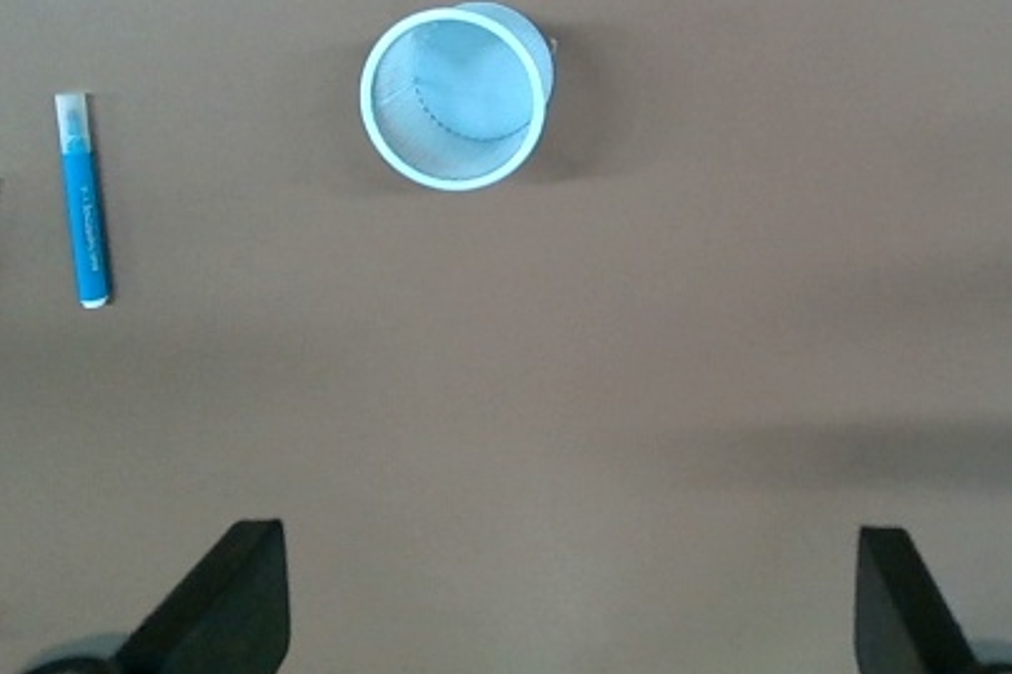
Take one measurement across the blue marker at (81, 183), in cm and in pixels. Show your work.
Actual size ≈ 13.1 cm
Edges: (69, 92), (97, 306)
Apparent size = √((97 - 69)² + (306 - 92)²) = 216 px
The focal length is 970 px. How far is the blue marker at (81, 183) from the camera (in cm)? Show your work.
Depth = focal length × actual size / apparent size = 970 × 13.1 / 216 = 58.8 cm
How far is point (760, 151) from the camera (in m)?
0.578
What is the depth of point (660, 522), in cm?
64.3
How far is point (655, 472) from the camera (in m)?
0.633
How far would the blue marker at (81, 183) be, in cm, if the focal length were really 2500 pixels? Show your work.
Depth = focal length × actual size / apparent size = 2500 × 13.1 / 216 = 151.6 cm
